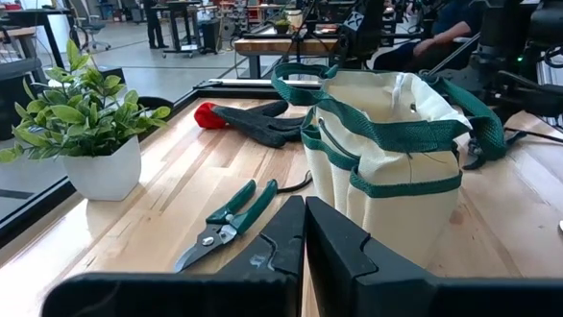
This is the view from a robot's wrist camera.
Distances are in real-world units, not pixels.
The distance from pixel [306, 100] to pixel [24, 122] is 30.9 cm.
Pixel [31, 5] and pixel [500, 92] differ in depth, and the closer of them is pixel [500, 92].
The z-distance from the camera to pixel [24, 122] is 32.7 cm.
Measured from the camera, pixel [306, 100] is 23.9 cm away.
